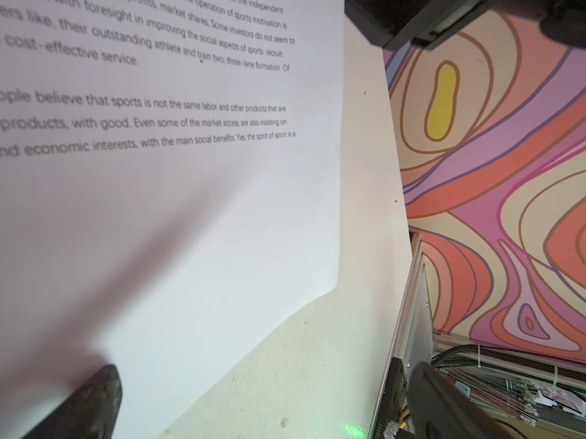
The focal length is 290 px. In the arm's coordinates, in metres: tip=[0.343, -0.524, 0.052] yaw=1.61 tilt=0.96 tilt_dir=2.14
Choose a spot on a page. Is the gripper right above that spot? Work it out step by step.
Page: at (112, 188)
Spot straight below the gripper: (182, 348)
Error right in the picture ≈ -0.028 m
Error up in the picture ≈ 0.060 m
Picture right, in the arm's axes = (cos(yaw), sin(yaw)) = (cos(1.61), sin(1.61)) = (-0.039, 0.999)
Picture up, in the arm's axes = (-sin(yaw), cos(yaw)) = (-0.999, -0.039)
Move = error right × picture right + error up × picture up = -0.028 × (-0.039, 0.999) + 0.060 × (-0.999, -0.039) = (-0.059, -0.030) m
New position = tip + move = (0.343, -0.524) + (-0.059, -0.030) = (0.284, -0.554) m
Length of the move = √((-0.059)² + (-0.030)²) = 0.066 m
Lined up (within 0.02 m)? 0.066 ≥ 0.02, so no
